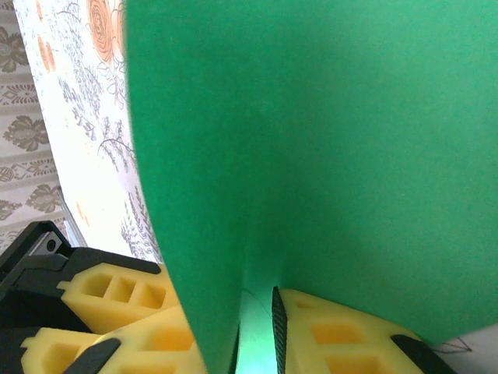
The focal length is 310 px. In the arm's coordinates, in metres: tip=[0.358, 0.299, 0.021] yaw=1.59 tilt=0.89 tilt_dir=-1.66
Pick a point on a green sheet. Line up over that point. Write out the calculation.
Green sheet: at (315, 136)
Where the gripper would land: (255, 302)
Gap right in the picture ≈ 0.018 m
Gap up in the picture ≈ 0.054 m
Picture right, in the arm's axes = (cos(yaw), sin(yaw)) = (cos(1.59), sin(1.59)) = (-0.019, 1.000)
Picture up, in the arm's axes = (-sin(yaw), cos(yaw)) = (-1.000, -0.019)
Move = gap right · picture right + gap up · picture up = 0.018 · (-0.019, 1.000) + 0.054 · (-1.000, -0.019) = (-0.054, 0.017) m
Goal = tip + move = (0.358, 0.299) + (-0.054, 0.017) = (0.304, 0.316) m
Distance to move = √((-0.054)² + 0.017²) = 0.057 m
Lined up already (within 0.02 m)? 0.057 ≥ 0.02, so no
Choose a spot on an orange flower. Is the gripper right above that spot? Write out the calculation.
Orange flower: at (99, 13)
Where the gripper would land: (255, 302)
Gap right in the picture ≈ -0.132 m
Gap up in the picture ≈ 0.099 m
Picture right, in the arm's axes = (cos(yaw), sin(yaw)) = (cos(1.59), sin(1.59)) = (-0.019, 1.000)
Picture up, in the arm's axes = (-sin(yaw), cos(yaw)) = (-1.000, -0.019)
Move = gap right · picture right + gap up · picture up = -0.132 · (-0.019, 1.000) + 0.099 · (-1.000, -0.019) = (-0.096, -0.134) m
Goal = tip + move = (0.358, 0.299) + (-0.096, -0.134) = (0.262, 0.165) m
Distance to move = √((-0.096)² + (-0.134)²) = 0.165 m
Lined up (within 0.02 m)? 0.165 ≥ 0.02, so no
